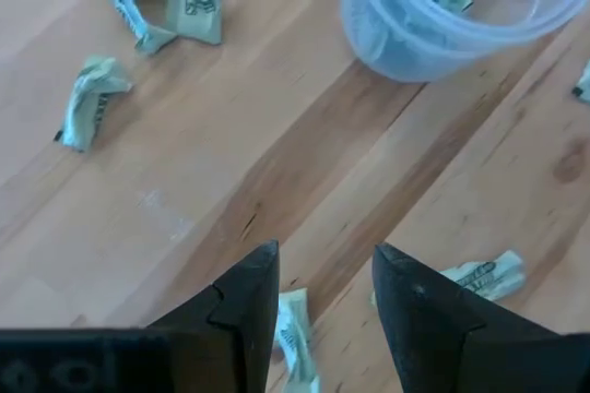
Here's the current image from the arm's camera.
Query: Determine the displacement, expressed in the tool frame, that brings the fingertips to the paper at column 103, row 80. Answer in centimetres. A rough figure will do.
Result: Left: 11 cm, up: 5 cm, forward: 10 cm.
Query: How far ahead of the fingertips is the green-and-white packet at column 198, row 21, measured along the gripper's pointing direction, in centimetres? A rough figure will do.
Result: Roughly 13 cm.
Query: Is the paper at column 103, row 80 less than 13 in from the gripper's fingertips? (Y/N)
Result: Y.
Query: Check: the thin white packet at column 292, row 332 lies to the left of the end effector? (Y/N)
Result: Y.
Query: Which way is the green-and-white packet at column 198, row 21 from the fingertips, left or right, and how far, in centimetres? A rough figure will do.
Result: Left: 7 cm.
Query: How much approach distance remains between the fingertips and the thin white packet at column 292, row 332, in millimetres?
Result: Roughly 61 mm.
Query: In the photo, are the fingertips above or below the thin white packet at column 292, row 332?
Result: Above.
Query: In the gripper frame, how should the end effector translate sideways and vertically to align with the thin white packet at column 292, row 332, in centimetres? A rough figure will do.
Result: Left: 1 cm, down: 8 cm.
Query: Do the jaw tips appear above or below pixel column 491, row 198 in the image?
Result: Below.
